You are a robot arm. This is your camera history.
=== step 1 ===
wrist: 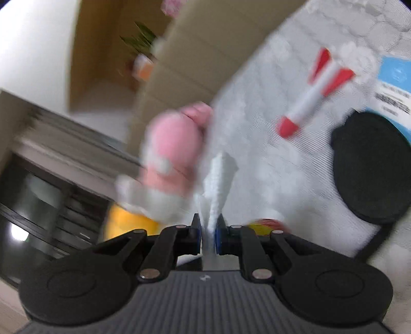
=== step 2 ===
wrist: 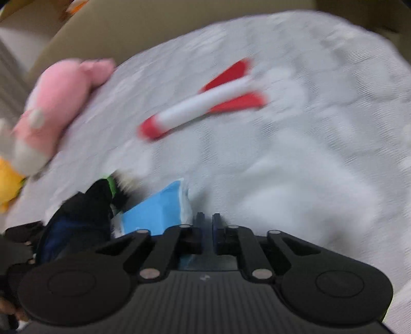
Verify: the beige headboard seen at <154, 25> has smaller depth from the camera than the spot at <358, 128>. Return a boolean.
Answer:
False
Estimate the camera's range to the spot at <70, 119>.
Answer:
48.3 cm.
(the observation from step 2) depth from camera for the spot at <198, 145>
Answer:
24.4 cm.
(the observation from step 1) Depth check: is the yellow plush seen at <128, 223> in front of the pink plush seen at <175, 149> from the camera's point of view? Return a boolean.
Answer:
False
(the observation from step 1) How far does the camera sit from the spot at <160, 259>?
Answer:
6.5 cm.
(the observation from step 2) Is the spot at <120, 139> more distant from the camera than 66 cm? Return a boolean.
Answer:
False
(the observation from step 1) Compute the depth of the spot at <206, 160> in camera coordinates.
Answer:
63.1 cm.
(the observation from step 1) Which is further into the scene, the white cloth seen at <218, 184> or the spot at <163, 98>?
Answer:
The spot at <163, 98>.
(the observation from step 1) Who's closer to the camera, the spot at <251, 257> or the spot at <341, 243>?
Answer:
The spot at <251, 257>.
